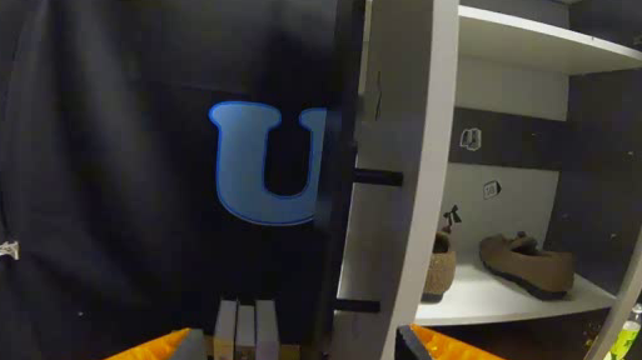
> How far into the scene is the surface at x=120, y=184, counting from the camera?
87.2 centimeters
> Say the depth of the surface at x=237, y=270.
99.5 centimeters
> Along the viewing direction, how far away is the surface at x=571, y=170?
73.2 centimeters
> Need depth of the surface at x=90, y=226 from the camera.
86.7 centimeters
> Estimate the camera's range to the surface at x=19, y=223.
77.5 centimeters
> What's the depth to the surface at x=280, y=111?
93.8 centimeters
